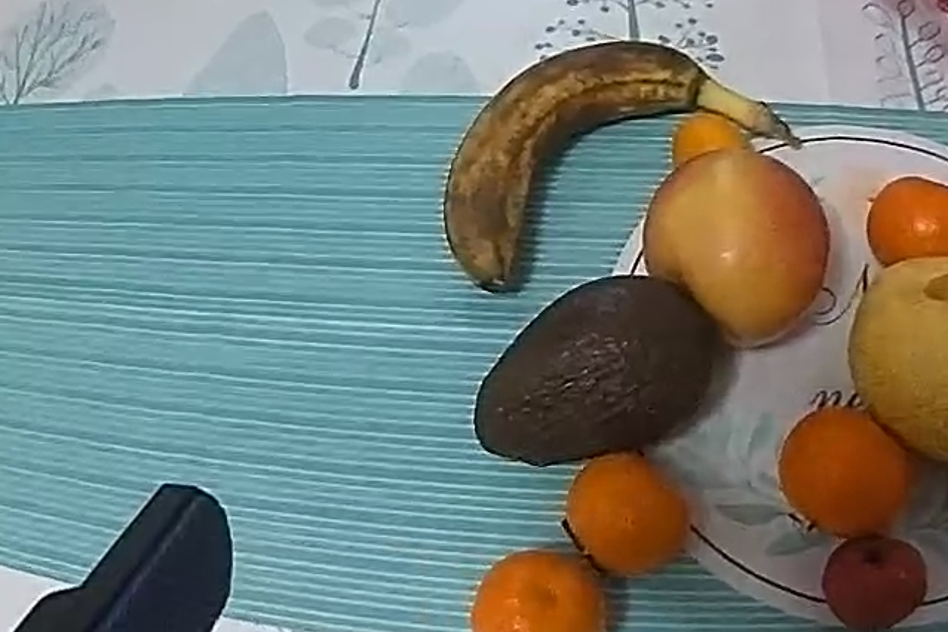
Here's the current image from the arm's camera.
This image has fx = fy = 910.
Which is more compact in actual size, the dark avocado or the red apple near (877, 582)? the red apple
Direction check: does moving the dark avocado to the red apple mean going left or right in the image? right
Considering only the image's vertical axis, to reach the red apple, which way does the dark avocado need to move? down
